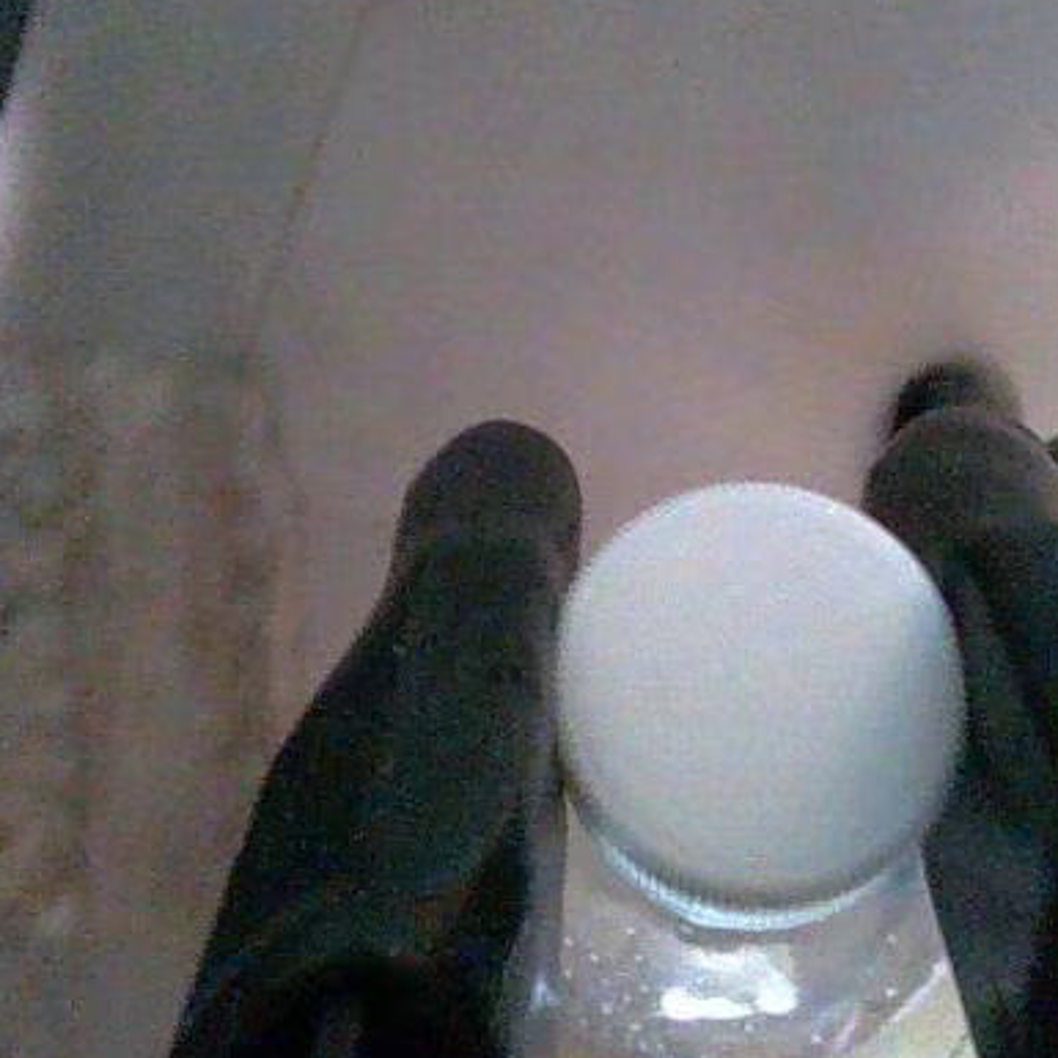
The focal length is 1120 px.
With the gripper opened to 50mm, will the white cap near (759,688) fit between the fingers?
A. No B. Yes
B. Yes
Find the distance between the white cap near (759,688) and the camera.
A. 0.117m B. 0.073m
B. 0.073m
